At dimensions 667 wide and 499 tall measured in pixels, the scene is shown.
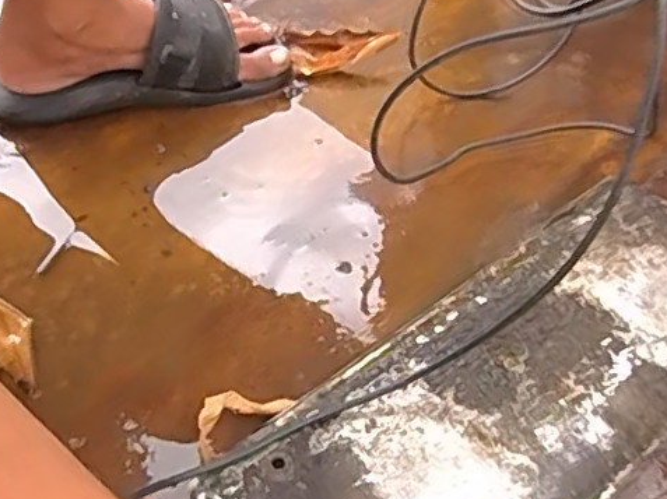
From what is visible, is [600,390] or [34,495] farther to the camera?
[600,390]

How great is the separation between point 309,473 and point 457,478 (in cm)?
8.0

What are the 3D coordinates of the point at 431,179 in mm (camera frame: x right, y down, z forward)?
(77, -56, 623)

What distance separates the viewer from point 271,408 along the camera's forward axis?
460mm

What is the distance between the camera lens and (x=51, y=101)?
636 mm

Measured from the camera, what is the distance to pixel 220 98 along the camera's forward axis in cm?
66.3

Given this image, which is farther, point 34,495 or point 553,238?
point 553,238

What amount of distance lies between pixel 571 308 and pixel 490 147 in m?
0.173

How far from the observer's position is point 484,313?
516mm

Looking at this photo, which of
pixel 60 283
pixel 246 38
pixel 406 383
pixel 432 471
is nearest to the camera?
pixel 432 471

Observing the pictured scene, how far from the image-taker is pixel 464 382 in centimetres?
47.3

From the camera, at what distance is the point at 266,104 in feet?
2.238

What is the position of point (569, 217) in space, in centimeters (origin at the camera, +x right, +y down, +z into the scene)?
(17.3, -2.4, 58.1)

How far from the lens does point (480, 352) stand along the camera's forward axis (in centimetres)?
48.8

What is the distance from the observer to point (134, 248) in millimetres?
559

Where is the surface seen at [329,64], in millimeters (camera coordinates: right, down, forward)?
(-4, -169, 711)

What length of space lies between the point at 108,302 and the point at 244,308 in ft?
0.302

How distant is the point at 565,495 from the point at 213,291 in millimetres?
257

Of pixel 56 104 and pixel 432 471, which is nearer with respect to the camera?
pixel 432 471

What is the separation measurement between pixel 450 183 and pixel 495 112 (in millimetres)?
115

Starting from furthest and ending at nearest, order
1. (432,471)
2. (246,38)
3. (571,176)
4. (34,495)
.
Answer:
(246,38), (571,176), (432,471), (34,495)

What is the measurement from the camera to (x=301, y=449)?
439 millimetres

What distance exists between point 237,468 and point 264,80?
1.202ft
